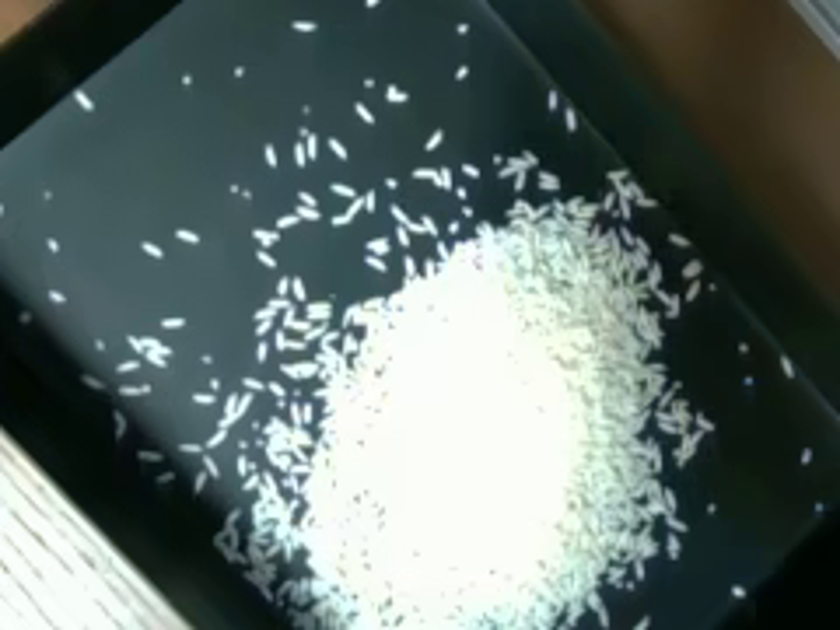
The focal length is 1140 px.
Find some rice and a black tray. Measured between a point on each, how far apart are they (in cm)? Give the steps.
Rice: at (488, 428), depth ≈ 34.2 cm
Black tray: at (85, 180), depth ≈ 32.6 cm
Offset across the image ≈ 13.7 cm
Depth offset = 34.2 - 32.6 = 1.6 cm
Distance = sqrt(offset across the image^2 + depth offset^2) = sqrt(13.7^2 + 1.6^2) = 13.8 cm
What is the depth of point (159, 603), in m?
0.328
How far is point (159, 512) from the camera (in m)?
0.326
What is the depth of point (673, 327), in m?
0.351
